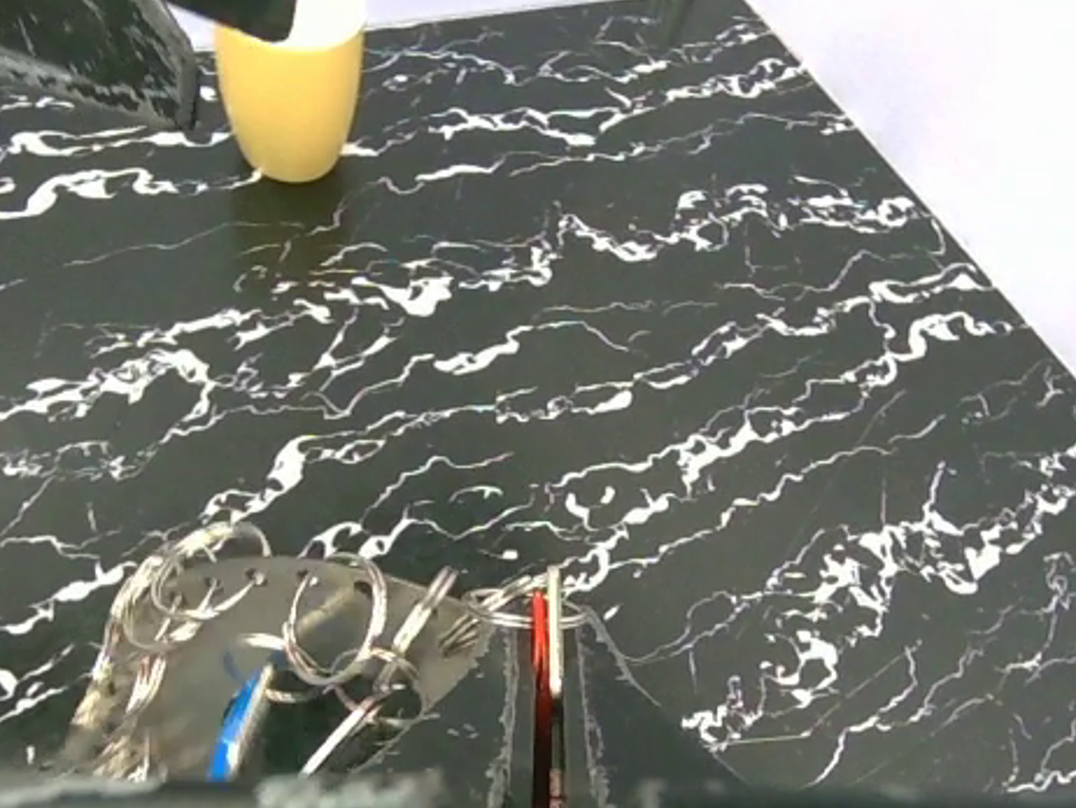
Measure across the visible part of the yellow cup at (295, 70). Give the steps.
True size ≈ 7.6 cm
Opposite edges: (218, 67), (360, 74)
Size in pixels = √((360 - 218)² + (74 - 67)²) = 142 px
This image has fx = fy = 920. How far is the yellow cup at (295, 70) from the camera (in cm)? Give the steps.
Distance = focal length · true size / size in pixels = 920 · 7.6 / 142 = 49.2 cm
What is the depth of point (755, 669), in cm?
47.2
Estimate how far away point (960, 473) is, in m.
0.572
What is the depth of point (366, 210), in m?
0.562
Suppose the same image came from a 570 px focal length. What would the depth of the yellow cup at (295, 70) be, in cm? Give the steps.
Distance = focal length · true size / size in pixels = 570 · 7.6 / 142 = 30.5 cm
